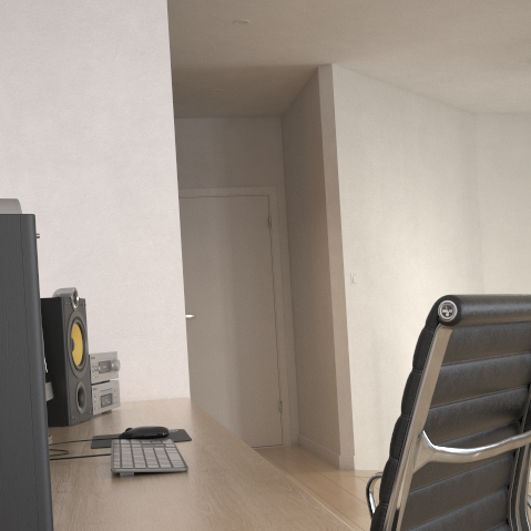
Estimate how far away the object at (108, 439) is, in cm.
207.5
